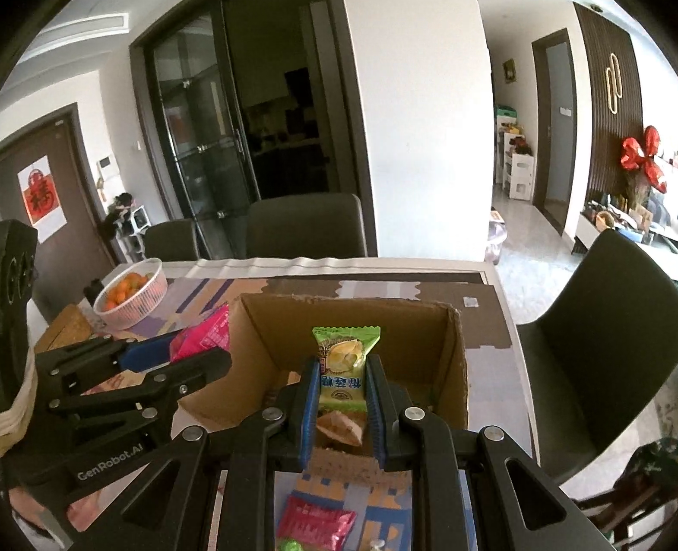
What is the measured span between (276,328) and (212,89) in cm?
167.0

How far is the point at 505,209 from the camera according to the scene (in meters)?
2.516

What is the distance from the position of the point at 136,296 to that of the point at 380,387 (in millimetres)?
660

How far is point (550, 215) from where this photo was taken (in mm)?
2294

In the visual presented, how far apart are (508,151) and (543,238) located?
1455mm

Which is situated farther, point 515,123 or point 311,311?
point 515,123

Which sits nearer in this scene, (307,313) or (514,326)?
(307,313)

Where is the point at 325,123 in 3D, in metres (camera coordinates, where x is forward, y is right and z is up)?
(1.348, -0.079, 0.871)

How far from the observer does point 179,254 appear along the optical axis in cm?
81.6

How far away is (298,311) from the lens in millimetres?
278

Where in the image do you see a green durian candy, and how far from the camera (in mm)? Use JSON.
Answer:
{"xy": [343, 365], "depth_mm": 115}

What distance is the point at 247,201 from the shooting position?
1638mm

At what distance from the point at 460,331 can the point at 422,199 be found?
114.1cm

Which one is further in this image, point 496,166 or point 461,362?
point 496,166

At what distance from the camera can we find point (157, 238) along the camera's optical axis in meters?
0.849

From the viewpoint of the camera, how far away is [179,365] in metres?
0.114

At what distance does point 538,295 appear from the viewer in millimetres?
1375

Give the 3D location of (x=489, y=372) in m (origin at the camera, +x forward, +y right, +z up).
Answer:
(0.314, 0.211, -0.133)
